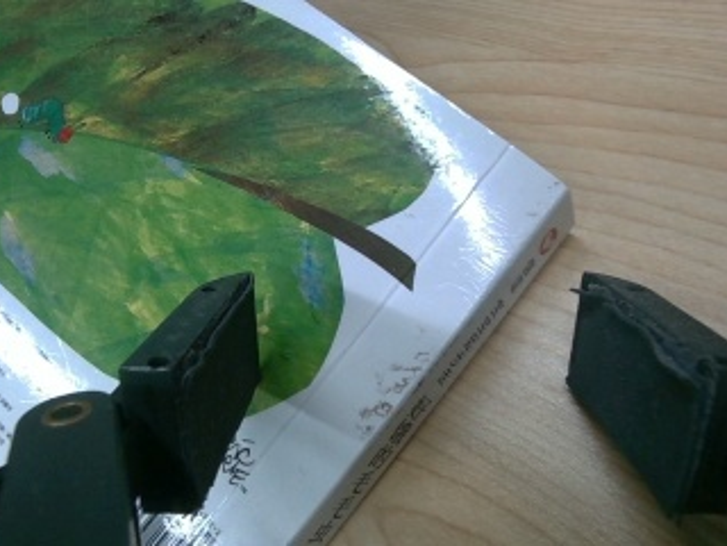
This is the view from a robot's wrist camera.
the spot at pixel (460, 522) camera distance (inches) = 4.0
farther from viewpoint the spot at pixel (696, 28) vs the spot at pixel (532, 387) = spot at pixel (696, 28)
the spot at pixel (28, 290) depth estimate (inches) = 5.2
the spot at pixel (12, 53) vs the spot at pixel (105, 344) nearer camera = spot at pixel (105, 344)
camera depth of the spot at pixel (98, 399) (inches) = 2.5
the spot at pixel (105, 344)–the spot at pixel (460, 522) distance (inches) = 3.3
